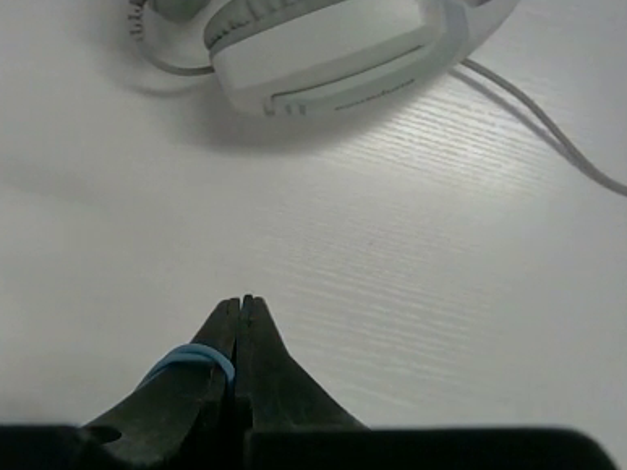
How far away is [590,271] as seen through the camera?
353 mm

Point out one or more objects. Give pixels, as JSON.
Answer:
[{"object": "thin light-blue cable", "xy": [188, 358]}]

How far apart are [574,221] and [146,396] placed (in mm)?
312

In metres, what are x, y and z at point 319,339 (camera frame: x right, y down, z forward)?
(0.003, 0.055, 0.341)

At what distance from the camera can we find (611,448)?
0.35 m

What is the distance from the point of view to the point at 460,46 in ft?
0.96

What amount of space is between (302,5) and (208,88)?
0.10 m

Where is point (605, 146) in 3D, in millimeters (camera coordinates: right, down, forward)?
(156, -48, 355)

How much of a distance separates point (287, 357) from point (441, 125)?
0.866ft

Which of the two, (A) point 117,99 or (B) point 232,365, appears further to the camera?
(A) point 117,99

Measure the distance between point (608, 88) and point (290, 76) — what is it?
0.633 feet

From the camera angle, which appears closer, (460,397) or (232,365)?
(232,365)

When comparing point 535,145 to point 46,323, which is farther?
point 535,145

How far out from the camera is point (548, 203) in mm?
352

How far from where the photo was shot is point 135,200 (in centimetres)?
33.5

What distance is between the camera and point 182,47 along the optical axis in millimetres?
329

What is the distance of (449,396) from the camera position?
1.135ft

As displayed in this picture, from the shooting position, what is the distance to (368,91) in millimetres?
283
